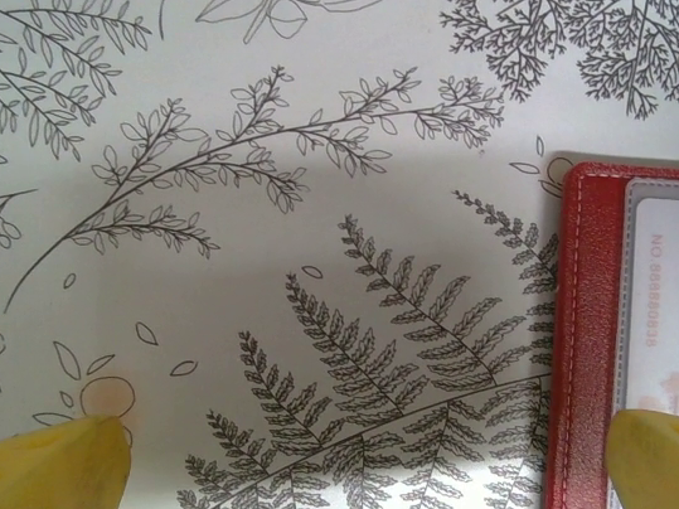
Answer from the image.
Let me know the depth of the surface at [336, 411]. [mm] 122 mm
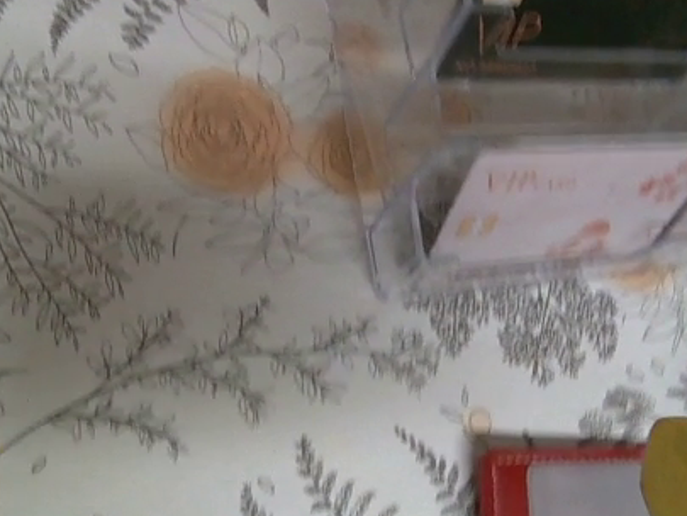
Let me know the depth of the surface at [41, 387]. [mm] 166 mm
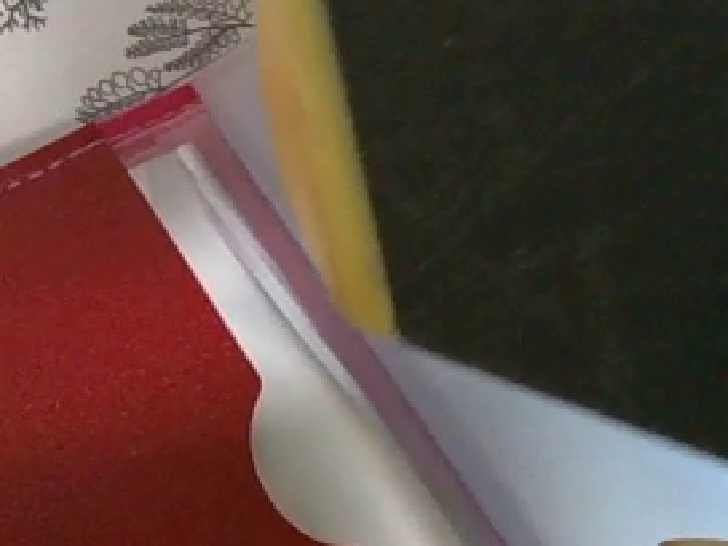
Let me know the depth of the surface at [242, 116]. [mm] 146 mm
